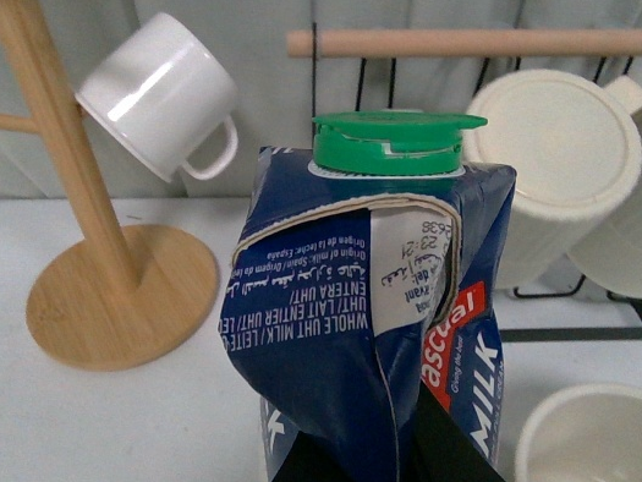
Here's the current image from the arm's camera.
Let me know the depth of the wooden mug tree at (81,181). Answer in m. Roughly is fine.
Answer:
About 0.26 meters.
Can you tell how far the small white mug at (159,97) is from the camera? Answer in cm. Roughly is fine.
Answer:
About 25 centimeters.
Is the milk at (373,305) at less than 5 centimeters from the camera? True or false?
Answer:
False.
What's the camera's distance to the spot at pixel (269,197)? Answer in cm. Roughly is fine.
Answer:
About 8 centimeters.
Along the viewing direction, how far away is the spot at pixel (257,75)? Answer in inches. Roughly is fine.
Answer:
About 13 inches.
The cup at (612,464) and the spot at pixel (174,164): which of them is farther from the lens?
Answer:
The spot at pixel (174,164).
